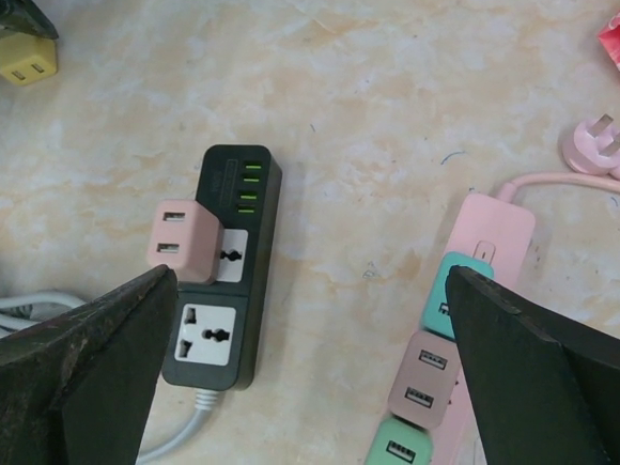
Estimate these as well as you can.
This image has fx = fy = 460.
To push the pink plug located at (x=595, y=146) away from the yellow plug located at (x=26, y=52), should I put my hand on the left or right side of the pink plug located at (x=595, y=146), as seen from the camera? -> left
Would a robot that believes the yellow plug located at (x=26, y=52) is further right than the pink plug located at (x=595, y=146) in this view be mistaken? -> yes
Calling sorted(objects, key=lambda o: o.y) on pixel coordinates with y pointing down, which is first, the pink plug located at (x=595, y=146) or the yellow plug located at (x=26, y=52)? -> the yellow plug
